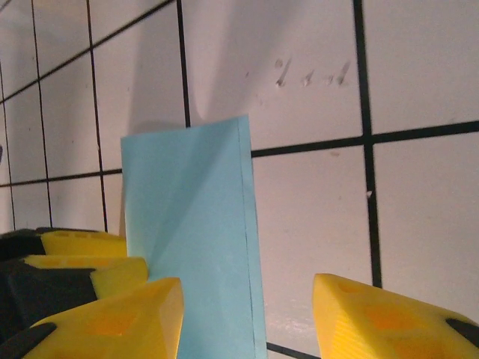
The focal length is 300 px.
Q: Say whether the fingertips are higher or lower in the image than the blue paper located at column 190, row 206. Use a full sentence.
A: The fingertips are lower in the image.
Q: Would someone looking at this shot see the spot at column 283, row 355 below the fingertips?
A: Yes.
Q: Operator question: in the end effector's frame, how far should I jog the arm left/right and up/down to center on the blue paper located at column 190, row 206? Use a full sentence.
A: To center the blue paper located at column 190, row 206 on the tool axis, the gripper moves 3.2 cm to the left and 2.0 cm down.
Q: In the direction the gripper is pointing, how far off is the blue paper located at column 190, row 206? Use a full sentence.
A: The blue paper located at column 190, row 206 lies ahead of the gripper tips, along the gripper axis, by 8.6 cm.
